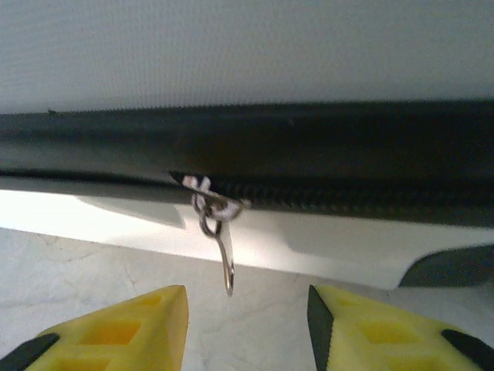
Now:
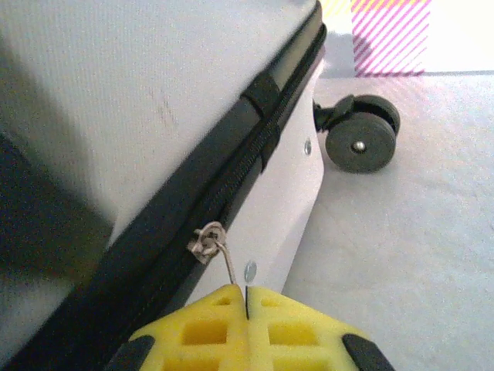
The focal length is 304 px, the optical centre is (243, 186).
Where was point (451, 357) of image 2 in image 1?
out of view
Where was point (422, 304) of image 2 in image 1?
out of view
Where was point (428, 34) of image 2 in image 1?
out of view
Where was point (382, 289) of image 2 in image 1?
out of view
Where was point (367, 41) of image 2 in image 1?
out of view
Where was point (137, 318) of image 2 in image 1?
moved
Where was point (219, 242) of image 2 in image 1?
moved
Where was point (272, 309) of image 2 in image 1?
on the gripper
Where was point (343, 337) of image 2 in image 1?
on the gripper
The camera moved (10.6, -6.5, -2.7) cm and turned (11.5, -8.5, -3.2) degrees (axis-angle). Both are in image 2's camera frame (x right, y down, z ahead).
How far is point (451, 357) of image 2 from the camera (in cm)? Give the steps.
In image 1: out of view, so can't triangulate
Estimated depth: about 16.0 cm
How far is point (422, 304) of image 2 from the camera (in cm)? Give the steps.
In image 1: out of view, so can't triangulate
Estimated depth: about 18.2 cm
